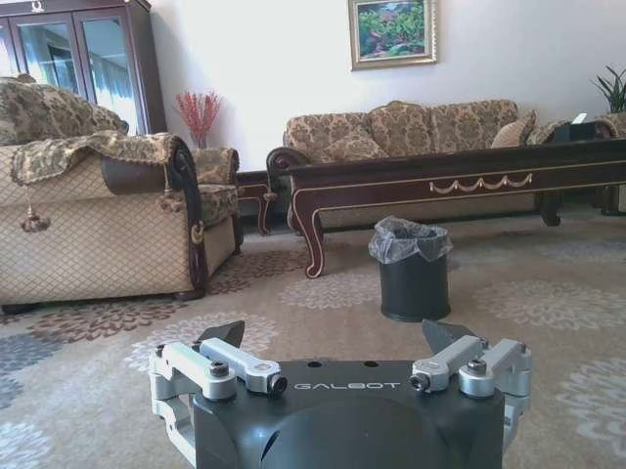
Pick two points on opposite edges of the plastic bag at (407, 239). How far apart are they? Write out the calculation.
Actual size ≈ 23.8 cm
Edges: (372, 239), (449, 239)
Size in pixels = 449 - 372 = 77 px
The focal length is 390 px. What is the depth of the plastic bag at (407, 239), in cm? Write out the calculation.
Depth = focal length · actual size / size in pixels = 390 · 23.8 / 77 = 120.5 cm
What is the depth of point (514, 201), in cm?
277.7
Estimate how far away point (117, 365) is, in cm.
107.4
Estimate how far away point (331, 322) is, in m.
1.25
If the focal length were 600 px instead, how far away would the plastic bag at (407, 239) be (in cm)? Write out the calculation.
Depth = focal length · actual size / size in pixels = 600 · 23.8 / 77 = 185.5 cm
